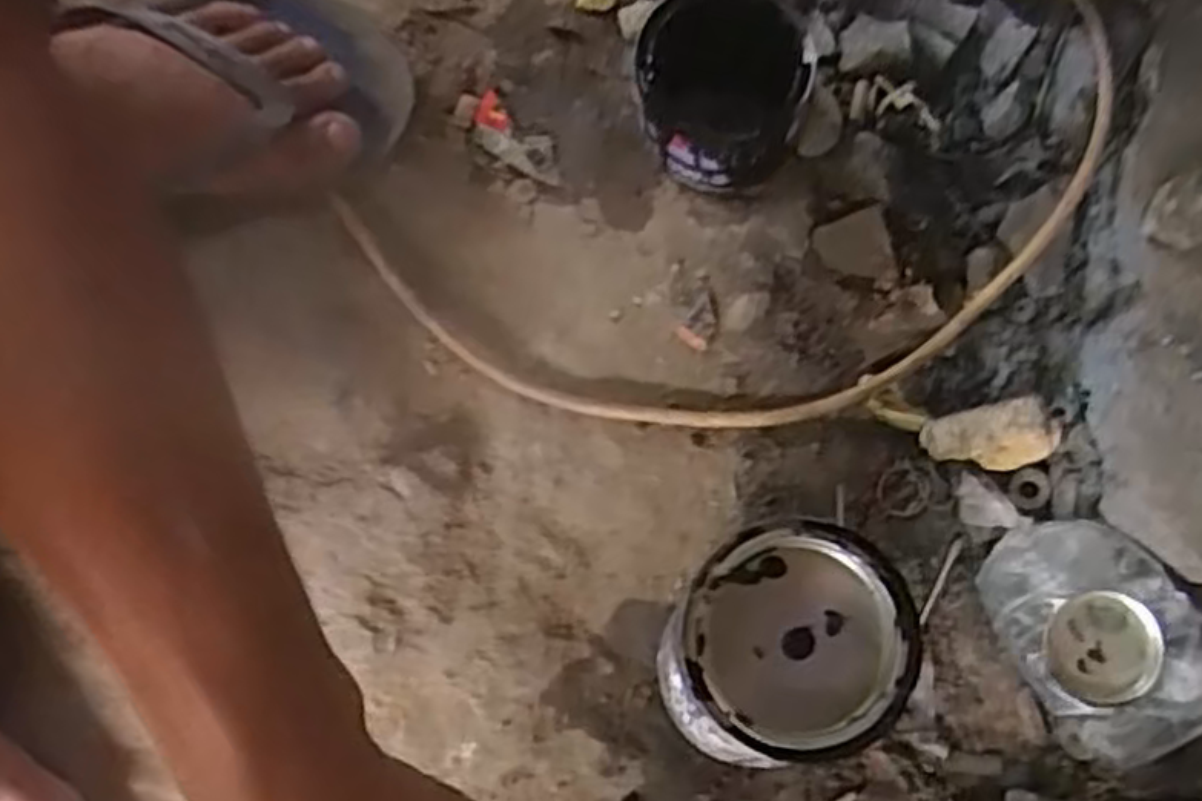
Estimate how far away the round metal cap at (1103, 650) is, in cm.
58.4
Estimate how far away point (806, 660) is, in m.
0.491
